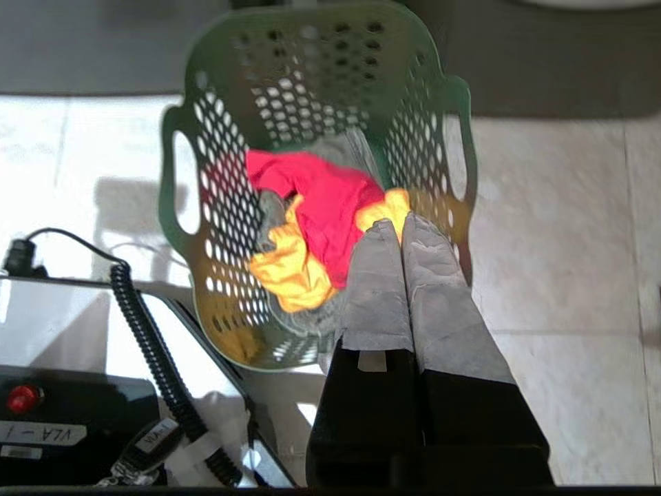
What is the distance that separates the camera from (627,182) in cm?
75.7

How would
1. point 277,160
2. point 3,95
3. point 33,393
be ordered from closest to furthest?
point 33,393 → point 277,160 → point 3,95

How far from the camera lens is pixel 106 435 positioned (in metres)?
0.475

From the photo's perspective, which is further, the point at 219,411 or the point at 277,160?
the point at 277,160

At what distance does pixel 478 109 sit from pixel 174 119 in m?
0.529

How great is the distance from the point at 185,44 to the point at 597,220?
2.413 feet

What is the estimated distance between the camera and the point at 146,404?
482 millimetres

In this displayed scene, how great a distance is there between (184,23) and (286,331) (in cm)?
46.1

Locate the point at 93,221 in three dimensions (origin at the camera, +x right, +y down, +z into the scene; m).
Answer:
(-0.400, -0.045, 0.779)

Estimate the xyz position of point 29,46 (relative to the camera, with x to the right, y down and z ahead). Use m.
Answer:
(-0.440, -0.296, 0.678)

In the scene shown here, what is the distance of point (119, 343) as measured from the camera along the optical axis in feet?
1.611

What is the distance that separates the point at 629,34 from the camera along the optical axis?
54.6 cm

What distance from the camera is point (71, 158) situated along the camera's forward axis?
803 millimetres

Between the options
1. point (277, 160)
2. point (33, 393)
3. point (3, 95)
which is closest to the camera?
point (33, 393)

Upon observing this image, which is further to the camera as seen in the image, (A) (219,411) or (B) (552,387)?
(B) (552,387)

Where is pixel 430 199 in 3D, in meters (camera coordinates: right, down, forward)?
(0.123, -0.060, 0.541)

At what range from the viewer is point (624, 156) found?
0.763m

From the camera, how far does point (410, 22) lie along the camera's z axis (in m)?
0.488

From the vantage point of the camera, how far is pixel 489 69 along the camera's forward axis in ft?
2.102

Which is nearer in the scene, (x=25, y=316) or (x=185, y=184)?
(x=25, y=316)

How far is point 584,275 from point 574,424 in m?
0.248

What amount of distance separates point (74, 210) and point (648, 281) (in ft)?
3.261

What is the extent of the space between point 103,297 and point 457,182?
0.399 meters
